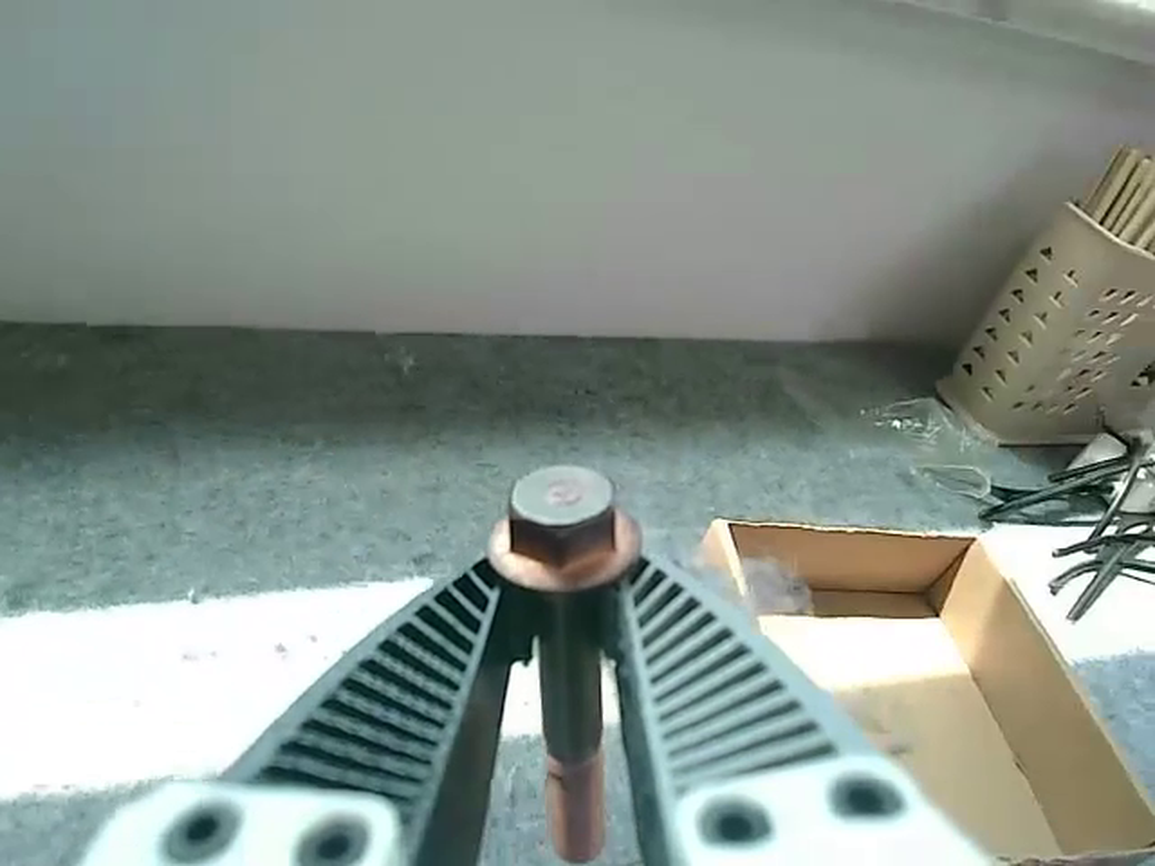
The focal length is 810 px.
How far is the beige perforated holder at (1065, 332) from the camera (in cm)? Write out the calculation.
Real size ≈ 16.0 cm
Edge pixels: (1000, 441), (1130, 243)
Apparent size = √((1130 - 1000)² + (441 - 243)²) = 237 px
Depth = focal length · real size / apparent size = 810 · 16.0 / 237 = 54.7 cm
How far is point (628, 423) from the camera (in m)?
0.497
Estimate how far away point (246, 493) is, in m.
0.383
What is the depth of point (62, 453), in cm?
37.3
